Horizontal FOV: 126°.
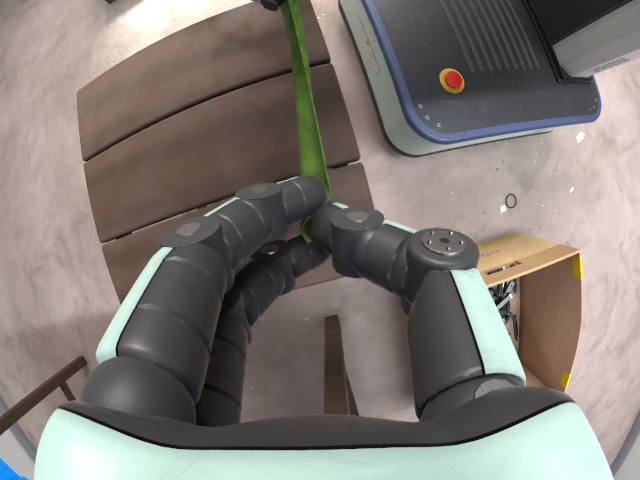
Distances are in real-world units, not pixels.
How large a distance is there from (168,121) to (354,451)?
0.319 metres

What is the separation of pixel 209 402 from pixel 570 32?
2.330ft

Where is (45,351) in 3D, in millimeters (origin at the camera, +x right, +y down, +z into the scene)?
(-1230, 500, 819)

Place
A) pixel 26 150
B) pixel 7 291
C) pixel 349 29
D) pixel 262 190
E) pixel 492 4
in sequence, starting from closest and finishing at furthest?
pixel 262 190 → pixel 492 4 → pixel 349 29 → pixel 26 150 → pixel 7 291

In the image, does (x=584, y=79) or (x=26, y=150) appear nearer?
(x=584, y=79)

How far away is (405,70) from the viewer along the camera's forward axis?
1.348 feet

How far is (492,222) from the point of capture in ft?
2.312

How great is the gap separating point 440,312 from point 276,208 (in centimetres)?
7.9

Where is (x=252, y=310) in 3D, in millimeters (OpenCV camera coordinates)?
(-27, 29, 114)

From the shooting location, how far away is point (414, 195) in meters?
0.699

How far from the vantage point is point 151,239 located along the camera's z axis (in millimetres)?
278

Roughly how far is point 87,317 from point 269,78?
1.031 meters

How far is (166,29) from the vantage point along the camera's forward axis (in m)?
0.629

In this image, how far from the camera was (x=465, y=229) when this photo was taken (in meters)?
0.709

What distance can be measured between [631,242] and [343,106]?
4.403 ft

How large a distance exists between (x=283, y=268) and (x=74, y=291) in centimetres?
107.4

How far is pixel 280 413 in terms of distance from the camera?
809mm

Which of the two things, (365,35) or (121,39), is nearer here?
(365,35)

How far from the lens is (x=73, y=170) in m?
0.698

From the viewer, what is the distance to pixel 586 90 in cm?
39.4

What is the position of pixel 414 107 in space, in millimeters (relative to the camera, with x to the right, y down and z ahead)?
(153, -215, 421)

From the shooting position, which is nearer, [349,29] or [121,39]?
[349,29]

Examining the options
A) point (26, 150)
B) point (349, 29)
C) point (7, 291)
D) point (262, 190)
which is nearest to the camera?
point (262, 190)
